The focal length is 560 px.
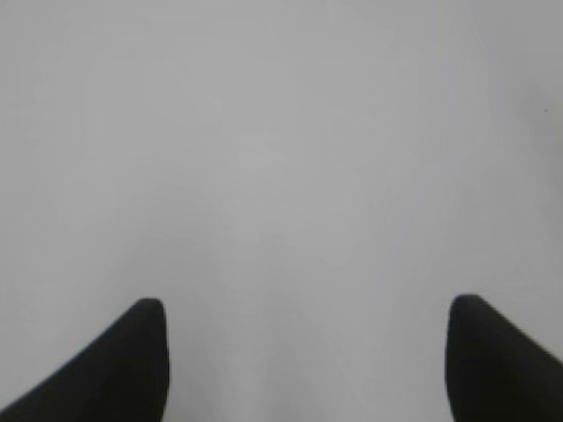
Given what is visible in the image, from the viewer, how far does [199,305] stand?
0.375 metres

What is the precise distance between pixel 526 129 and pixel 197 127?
0.916 feet

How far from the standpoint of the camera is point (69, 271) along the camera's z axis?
392mm

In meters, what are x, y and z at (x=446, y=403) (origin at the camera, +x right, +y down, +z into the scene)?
(0.095, 0.110, 0.335)

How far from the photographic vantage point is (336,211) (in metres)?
0.422

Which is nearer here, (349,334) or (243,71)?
(349,334)

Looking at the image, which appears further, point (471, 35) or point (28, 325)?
point (471, 35)

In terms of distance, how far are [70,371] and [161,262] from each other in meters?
0.308

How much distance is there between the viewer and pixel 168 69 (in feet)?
1.730

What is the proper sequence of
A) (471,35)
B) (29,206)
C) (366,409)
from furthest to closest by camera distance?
(471,35) → (29,206) → (366,409)

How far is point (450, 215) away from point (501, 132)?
107 mm

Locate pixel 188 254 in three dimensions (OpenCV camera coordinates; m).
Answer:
(-0.065, 0.030, 0.399)

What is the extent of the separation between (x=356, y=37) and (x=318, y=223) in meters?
0.238

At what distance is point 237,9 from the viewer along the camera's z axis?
590 millimetres

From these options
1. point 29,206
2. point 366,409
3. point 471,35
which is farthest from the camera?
point 471,35

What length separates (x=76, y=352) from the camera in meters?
0.357

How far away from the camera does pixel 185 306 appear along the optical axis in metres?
0.374

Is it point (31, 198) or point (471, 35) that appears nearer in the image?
point (31, 198)

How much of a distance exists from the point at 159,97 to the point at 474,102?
0.922ft

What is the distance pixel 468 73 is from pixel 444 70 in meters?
0.021

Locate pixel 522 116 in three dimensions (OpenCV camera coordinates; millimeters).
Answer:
(209, -82, 484)

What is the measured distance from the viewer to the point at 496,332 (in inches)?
3.94

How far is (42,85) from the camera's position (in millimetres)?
514
